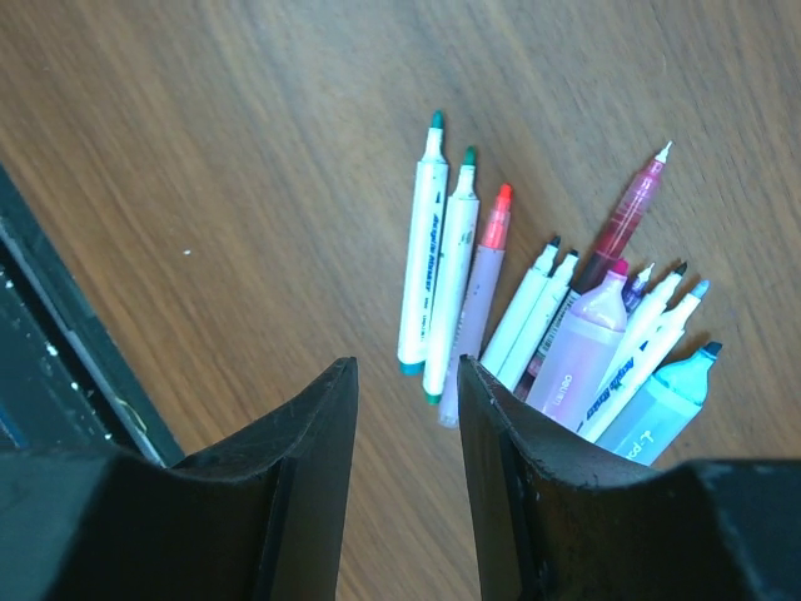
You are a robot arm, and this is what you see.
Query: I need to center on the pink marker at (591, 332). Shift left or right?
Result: Right
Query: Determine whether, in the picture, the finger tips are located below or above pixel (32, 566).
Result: Above
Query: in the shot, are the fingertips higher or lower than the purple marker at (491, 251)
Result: Lower
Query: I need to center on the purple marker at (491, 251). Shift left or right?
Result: Right
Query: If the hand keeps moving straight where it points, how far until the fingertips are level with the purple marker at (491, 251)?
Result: About 63 mm
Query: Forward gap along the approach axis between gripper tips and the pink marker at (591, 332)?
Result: About 30 mm
